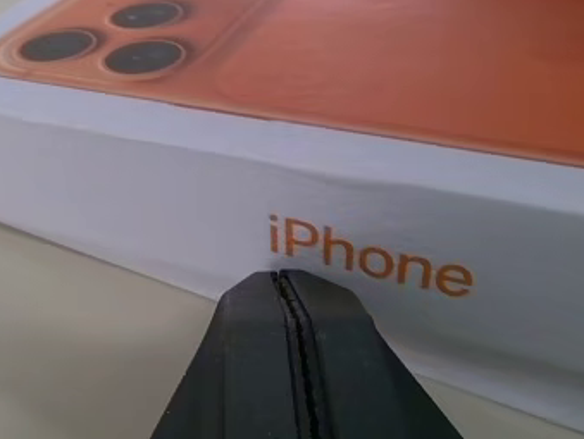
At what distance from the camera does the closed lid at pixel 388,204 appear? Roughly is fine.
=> The depth is 0.09 m.
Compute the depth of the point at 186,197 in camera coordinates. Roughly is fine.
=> The depth is 0.10 m.
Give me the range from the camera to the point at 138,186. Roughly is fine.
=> Approximately 0.10 m.
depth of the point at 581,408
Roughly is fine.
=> Somewhere near 0.10 m.
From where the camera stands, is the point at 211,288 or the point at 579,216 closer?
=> It looks like the point at 579,216 is nearer.
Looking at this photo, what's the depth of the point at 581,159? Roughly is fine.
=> Depth: 0.09 m.
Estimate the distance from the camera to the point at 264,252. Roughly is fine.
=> It's about 0.10 m away.
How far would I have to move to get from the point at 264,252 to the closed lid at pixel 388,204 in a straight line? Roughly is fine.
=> About 0.02 m apart.
